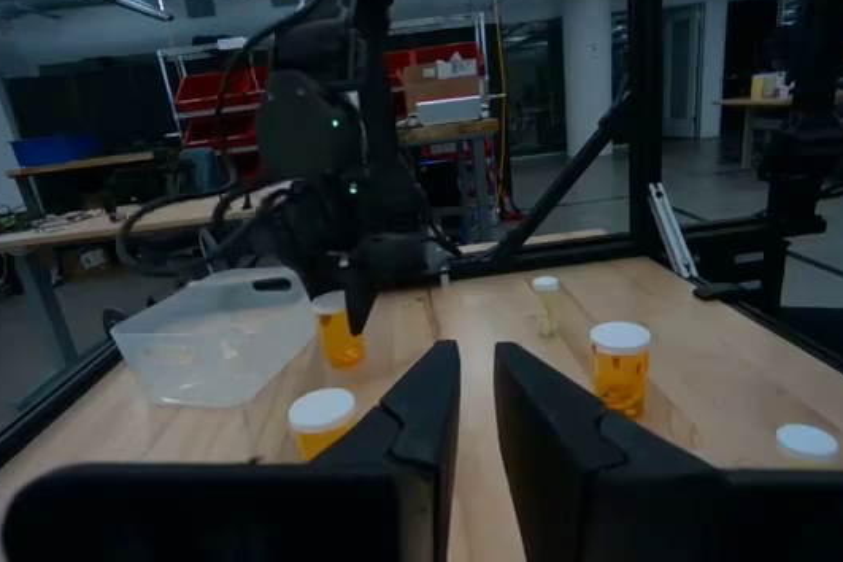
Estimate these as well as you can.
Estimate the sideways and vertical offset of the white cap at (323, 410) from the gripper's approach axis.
0.088 metres to the left / 0.145 metres down
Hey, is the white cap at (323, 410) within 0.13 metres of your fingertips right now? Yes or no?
no
